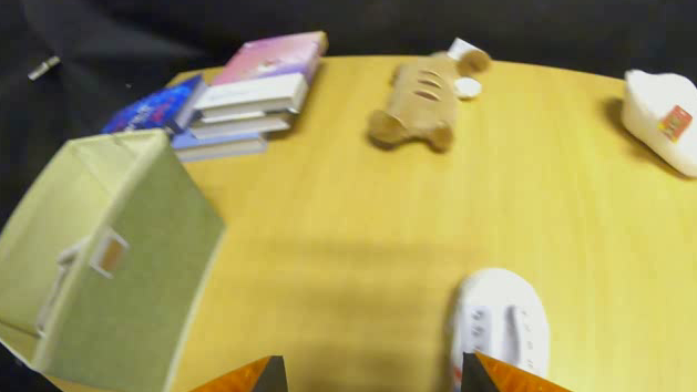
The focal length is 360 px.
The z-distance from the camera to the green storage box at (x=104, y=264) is 0.250 meters.
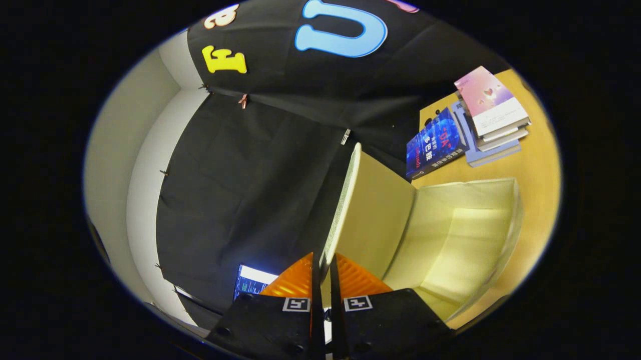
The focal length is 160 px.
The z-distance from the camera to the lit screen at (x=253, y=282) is 0.661 meters.
